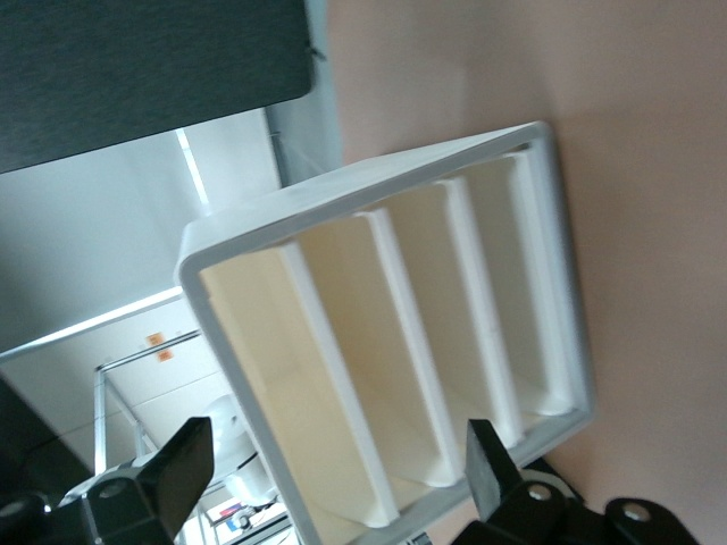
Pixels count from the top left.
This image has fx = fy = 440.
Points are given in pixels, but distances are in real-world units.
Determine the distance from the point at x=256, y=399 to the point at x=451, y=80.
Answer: 35.0 centimeters
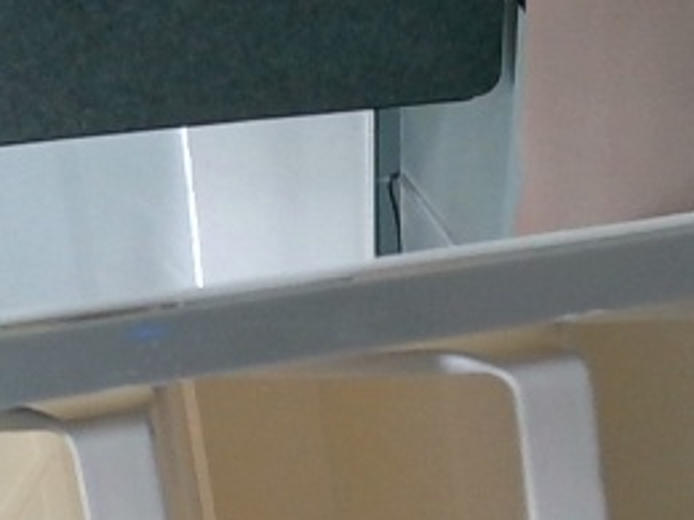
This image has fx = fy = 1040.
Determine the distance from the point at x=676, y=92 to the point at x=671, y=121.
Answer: 1.3 centimeters
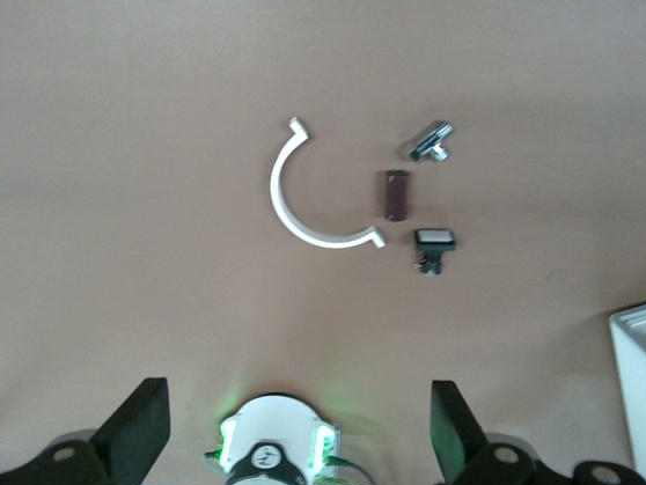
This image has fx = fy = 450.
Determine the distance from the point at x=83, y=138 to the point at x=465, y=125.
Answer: 48.7 centimeters
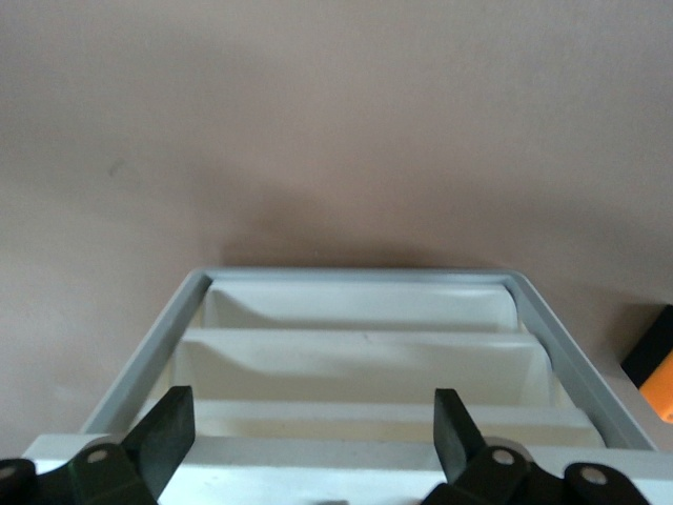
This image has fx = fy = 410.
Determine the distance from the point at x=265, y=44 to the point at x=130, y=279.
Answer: 24.4 centimeters
